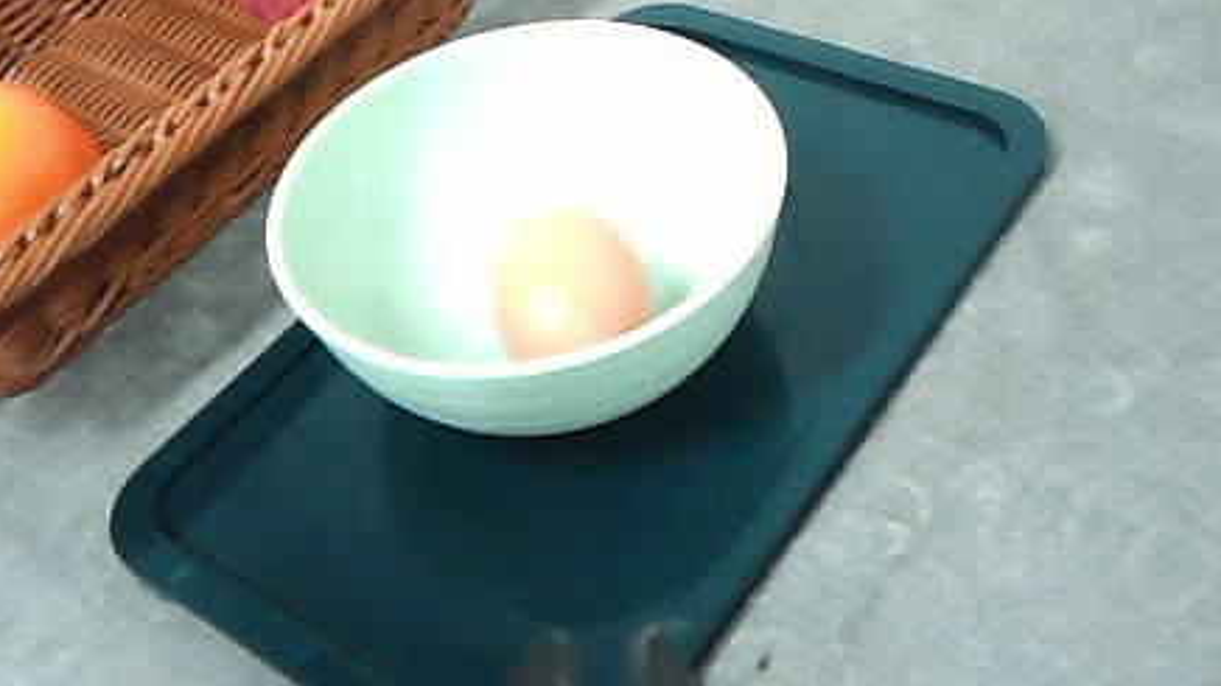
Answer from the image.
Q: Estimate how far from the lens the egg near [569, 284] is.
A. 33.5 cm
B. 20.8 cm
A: A
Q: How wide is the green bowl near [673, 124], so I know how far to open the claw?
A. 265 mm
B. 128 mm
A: B
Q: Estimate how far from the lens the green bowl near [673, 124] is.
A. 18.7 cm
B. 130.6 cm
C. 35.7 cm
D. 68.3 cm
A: C
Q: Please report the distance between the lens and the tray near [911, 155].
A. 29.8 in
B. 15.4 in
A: B
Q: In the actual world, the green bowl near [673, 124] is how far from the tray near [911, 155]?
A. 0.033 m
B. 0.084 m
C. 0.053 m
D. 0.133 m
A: B
